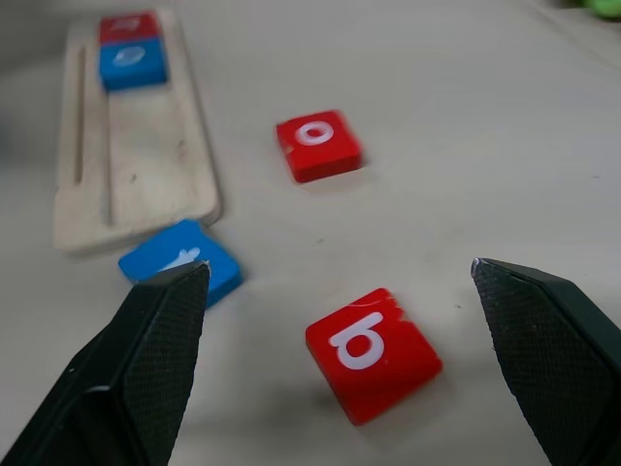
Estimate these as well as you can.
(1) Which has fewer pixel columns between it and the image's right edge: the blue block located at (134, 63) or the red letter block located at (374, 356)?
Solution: the red letter block
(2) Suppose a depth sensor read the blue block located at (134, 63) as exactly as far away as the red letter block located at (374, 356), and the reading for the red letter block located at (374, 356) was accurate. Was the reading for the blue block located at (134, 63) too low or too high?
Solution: too low
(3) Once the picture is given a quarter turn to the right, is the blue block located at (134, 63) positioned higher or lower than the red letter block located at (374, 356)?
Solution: higher
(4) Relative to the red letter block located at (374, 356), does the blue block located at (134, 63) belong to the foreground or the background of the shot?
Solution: the background
